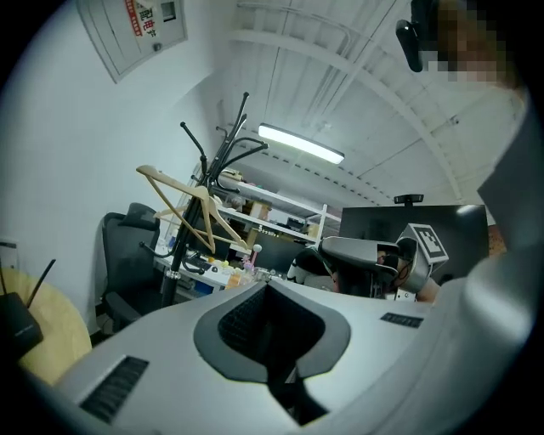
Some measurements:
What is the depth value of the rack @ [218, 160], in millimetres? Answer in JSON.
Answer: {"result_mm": 463}
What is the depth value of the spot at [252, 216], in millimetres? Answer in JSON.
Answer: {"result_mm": 1998}
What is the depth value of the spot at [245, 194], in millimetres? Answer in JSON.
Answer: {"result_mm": 2122}
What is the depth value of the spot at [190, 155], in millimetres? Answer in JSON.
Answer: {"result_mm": 1413}
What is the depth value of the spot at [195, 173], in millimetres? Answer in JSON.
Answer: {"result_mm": 1640}
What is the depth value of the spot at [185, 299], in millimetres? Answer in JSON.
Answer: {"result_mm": 1309}
